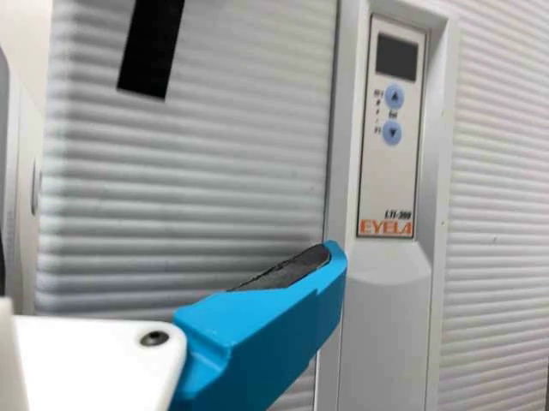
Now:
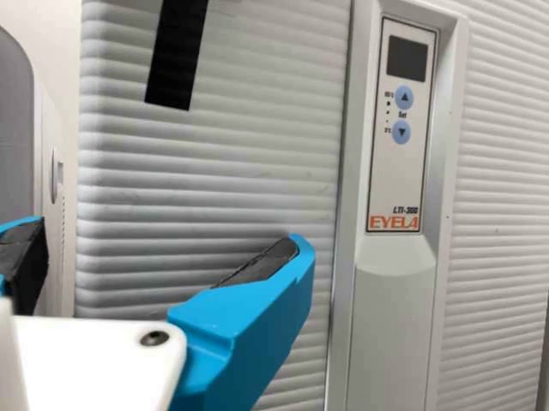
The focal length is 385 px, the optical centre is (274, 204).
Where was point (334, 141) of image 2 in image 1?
[321, 139]
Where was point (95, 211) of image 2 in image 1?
[59, 206]
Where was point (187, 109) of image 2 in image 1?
[163, 98]
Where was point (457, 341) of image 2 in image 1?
[456, 357]
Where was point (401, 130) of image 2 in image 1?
[392, 131]
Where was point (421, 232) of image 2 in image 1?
[415, 239]
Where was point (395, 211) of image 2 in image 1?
[387, 216]
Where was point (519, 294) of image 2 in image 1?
[520, 308]
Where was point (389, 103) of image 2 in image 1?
[378, 102]
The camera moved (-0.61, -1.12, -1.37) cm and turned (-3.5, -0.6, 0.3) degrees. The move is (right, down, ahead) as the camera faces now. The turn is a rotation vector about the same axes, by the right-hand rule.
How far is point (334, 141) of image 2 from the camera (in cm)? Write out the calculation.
In image 1: (321, 139)
Lens distortion: small
Without the rotation = (321, 139) rotated by (3.5, 0.6, -0.3) degrees = (325, 114)
Parallax in y = 114 - 141 = -27 px
Pixels from centre = 114 - 204 = -90 px
Depth = (focal length · move down - pixels from centre · move ahead) / parallax = (385 · (-1.12) - (-90) · (-1.37)) / (-27) = (-431.2 - 123.3) / (-27) = -554.5 / (-27) = 20.5 cm
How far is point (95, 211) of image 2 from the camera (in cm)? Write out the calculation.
In image 1: (59, 206)
Lens distortion: small
Without the rotation = (59, 206) rotated by (3.5, 0.6, -0.3) degrees = (64, 184)
Parallax in x = 64 - 95 = -31 px
Pixels from centre = 64 - 274 = -210 px
Depth = (focal length · move right - pixels from centre · move ahead) / parallax = (385 · (-0.61) - (-210) · (-1.37)) / (-31) = (-234.85 - 287.7) / (-31) = -522.55 / (-31) = 16.9 cm
